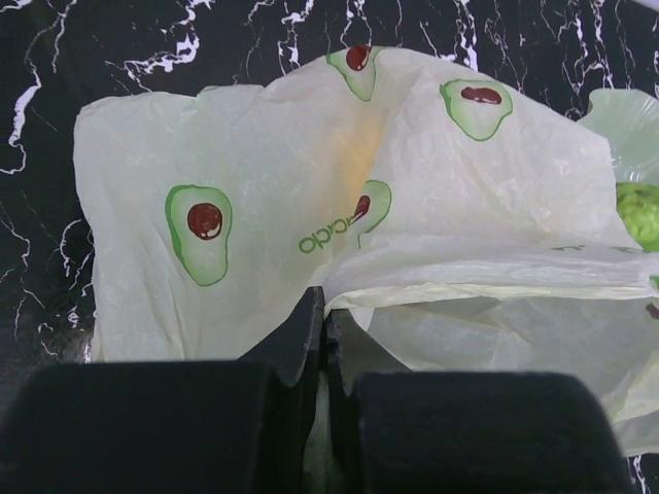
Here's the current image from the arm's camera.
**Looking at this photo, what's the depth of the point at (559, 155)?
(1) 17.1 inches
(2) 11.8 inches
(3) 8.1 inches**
(3)

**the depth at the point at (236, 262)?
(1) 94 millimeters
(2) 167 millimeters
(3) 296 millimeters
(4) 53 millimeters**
(3)

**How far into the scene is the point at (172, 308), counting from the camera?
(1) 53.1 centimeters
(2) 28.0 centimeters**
(2)

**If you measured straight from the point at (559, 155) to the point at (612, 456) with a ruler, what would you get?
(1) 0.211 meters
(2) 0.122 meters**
(1)

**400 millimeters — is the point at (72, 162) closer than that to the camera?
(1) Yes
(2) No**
(1)

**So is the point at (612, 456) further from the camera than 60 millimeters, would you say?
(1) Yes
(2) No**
(2)

